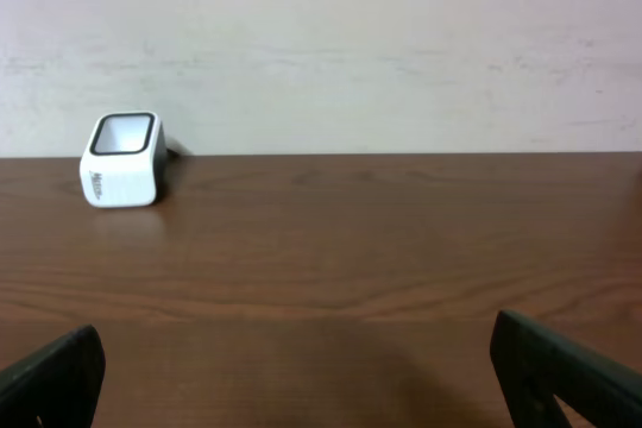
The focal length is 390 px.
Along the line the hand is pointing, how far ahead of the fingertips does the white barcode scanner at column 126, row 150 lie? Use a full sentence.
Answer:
In the gripper's forward direction, the gap from the tips to the white barcode scanner at column 126, row 150 measures 38.9 centimeters.
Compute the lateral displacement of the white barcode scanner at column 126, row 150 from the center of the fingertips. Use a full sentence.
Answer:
Lining my fingers up with the white barcode scanner at column 126, row 150 takes a sideways move of 20.1 centimeters to the left.
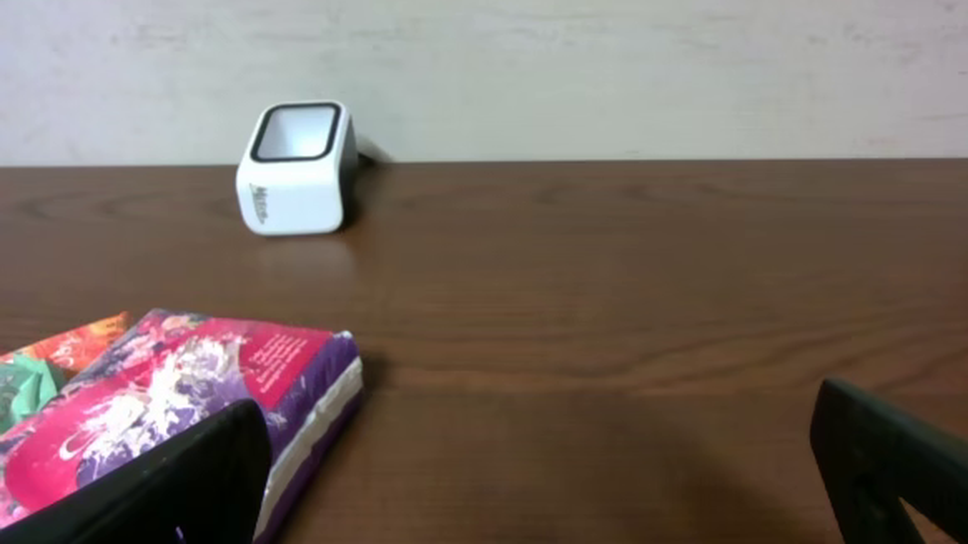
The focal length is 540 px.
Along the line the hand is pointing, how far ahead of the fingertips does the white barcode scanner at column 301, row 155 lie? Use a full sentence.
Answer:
In the gripper's forward direction, the gap from the tips to the white barcode scanner at column 301, row 155 measures 38.8 centimeters.
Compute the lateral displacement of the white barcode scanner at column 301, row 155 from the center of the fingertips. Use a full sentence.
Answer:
Lining my fingers up with the white barcode scanner at column 301, row 155 takes a sideways move of 20.1 centimeters to the left.
